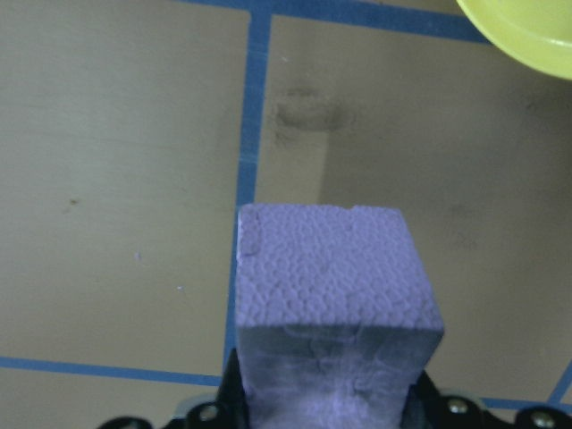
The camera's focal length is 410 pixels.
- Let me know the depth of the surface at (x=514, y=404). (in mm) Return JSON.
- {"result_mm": 311}
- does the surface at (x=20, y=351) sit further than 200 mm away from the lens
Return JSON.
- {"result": true}
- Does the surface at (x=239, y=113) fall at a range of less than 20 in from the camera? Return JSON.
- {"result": true}
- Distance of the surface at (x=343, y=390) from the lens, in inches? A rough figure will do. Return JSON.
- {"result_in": 5}
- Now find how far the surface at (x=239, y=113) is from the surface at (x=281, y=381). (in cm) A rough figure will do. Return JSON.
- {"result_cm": 15}
